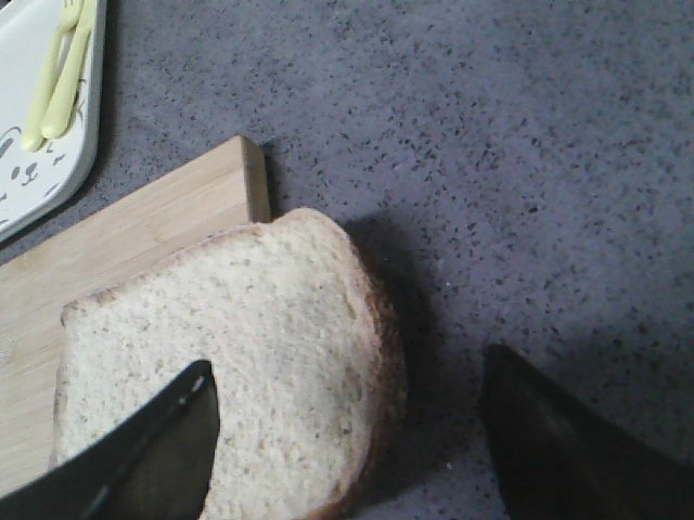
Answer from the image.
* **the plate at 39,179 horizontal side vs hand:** left
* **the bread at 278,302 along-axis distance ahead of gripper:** 5.8 cm
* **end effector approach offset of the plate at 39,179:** 24.1 cm
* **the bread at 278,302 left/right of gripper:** left
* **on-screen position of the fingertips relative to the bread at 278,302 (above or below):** below
